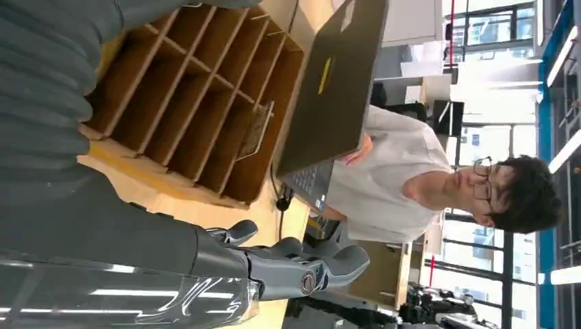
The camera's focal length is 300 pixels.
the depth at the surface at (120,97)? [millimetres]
I'd estimate 226mm.
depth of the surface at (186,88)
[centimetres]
It's about 28cm away.
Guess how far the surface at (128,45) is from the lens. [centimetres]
Somewhere near 25cm.
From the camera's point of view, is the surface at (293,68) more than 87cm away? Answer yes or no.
No
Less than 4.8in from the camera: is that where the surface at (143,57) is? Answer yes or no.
No
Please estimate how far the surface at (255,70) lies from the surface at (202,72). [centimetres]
Estimated: 7cm.
